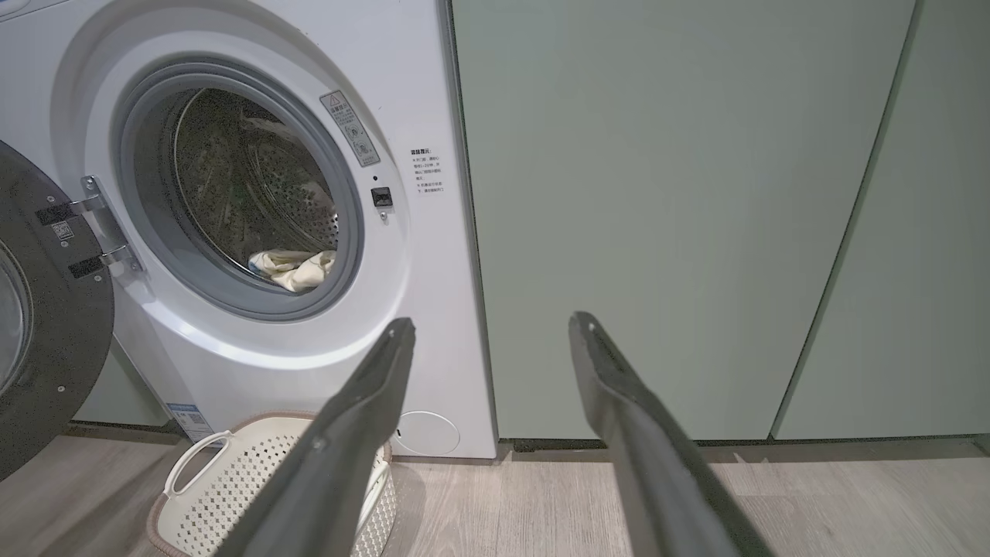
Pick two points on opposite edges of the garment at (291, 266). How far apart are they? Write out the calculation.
Actual size: about 6.8 cm
Edges: (291, 291), (292, 251)
Apparent size = sqrt((292 - 291)^2 + (291 - 251)^2) = 40 px
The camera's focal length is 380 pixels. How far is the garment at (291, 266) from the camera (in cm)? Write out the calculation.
Depth = focal length * actual size / apparent size = 380 * 6.8 / 40 = 64.6 cm
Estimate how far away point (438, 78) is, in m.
0.37
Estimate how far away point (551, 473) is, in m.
0.64
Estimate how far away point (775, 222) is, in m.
0.41
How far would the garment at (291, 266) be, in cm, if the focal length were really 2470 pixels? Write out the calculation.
Depth = focal length * actual size / apparent size = 2470 * 6.8 / 40 = 419.9 cm
